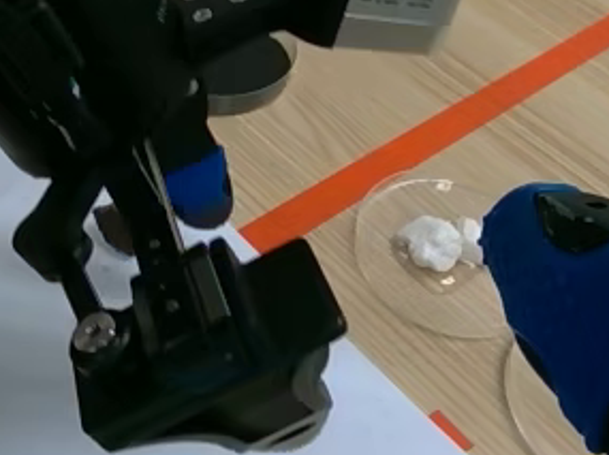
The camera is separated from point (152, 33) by 194mm.
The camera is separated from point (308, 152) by 422mm.
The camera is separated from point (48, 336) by 332mm.
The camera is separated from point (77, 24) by 177mm.
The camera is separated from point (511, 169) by 435mm.
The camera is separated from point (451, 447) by 330mm.
